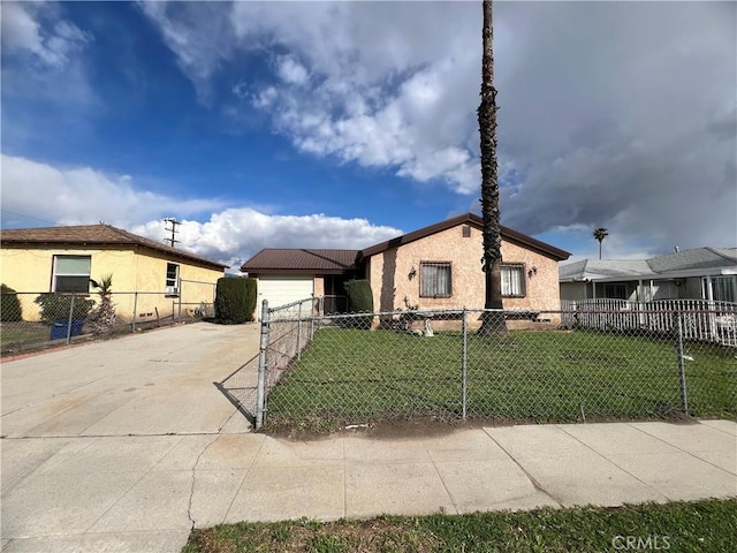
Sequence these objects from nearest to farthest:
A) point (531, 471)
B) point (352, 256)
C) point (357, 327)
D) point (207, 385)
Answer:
point (531, 471) < point (207, 385) < point (357, 327) < point (352, 256)

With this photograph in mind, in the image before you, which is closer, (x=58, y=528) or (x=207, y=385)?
(x=58, y=528)

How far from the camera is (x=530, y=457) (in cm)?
362

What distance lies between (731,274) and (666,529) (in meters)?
16.7

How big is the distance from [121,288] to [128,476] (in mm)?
13364

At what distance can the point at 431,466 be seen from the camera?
11.3 feet

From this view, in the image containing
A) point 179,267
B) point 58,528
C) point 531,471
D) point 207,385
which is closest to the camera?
point 58,528

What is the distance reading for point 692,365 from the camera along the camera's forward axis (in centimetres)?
766

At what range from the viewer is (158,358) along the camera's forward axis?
26.6ft

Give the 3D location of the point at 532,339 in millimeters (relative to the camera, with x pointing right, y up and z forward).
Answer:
(4959, -1897, 10812)

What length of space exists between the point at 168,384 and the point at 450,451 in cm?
489

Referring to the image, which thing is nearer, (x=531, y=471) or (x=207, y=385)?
(x=531, y=471)

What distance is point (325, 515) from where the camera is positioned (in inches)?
106

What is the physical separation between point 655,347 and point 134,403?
12.2m

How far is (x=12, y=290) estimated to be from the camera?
45.7ft

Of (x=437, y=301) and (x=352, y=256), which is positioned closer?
(x=437, y=301)

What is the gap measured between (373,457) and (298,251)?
62.3ft

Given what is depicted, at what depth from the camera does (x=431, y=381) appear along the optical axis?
238 inches

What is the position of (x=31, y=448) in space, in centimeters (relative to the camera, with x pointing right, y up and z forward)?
(-358, -183, 380)

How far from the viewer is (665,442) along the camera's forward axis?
13.2 feet

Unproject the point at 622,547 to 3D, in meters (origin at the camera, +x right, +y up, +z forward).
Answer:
(1.69, -1.81, 2.39)

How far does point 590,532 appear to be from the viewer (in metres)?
2.51

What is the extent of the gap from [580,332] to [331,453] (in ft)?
40.1
